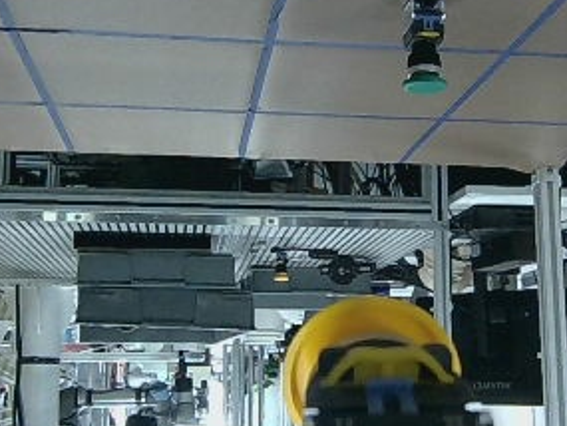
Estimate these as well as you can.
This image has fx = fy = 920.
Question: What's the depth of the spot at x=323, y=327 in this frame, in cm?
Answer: 19.9 centimeters.

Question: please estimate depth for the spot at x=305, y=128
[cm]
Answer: 121.6 centimeters.

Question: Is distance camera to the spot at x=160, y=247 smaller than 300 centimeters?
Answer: Yes.

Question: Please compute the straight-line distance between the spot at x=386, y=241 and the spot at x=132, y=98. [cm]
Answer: 124.9 centimeters.

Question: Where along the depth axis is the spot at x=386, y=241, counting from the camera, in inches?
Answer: 88.5 inches.

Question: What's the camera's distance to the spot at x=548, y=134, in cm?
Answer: 122.8 centimeters.

